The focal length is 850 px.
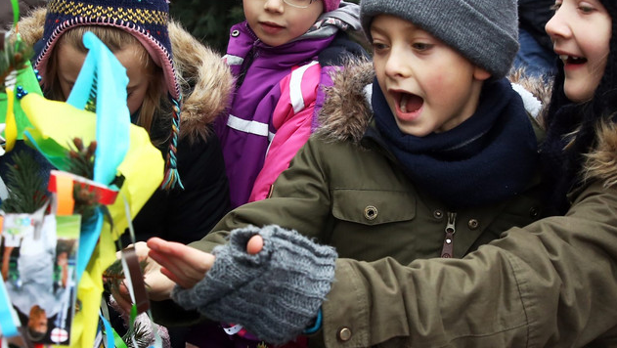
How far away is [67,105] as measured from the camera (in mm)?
1338

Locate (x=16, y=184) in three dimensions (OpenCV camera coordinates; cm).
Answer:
(-47, 2, 135)

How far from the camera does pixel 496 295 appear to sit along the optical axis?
1.72 meters

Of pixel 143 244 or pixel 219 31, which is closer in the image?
pixel 143 244

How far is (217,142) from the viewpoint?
9.89 ft

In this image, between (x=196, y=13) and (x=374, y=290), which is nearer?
(x=374, y=290)

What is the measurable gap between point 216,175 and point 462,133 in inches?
40.4

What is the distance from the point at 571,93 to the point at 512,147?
211 mm

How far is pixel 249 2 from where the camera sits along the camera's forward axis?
3314 millimetres

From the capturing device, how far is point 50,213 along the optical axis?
1.11 metres

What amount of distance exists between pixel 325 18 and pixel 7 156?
143 cm

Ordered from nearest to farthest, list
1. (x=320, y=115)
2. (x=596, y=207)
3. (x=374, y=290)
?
(x=374, y=290), (x=596, y=207), (x=320, y=115)

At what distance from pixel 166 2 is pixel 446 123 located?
1.01 m

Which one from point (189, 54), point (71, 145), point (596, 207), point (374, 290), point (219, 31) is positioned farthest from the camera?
point (219, 31)

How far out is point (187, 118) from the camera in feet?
9.45

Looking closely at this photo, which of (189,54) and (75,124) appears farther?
(189,54)

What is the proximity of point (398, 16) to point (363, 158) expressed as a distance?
0.37 m

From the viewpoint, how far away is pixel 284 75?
323 cm

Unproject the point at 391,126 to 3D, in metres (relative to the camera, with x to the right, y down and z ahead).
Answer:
(0.21, -0.12, 2.22)

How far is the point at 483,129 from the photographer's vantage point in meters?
2.24

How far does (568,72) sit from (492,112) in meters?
0.21

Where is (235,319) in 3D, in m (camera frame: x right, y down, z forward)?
(-0.13, 0.26, 1.54)

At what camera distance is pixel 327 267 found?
1.58 meters
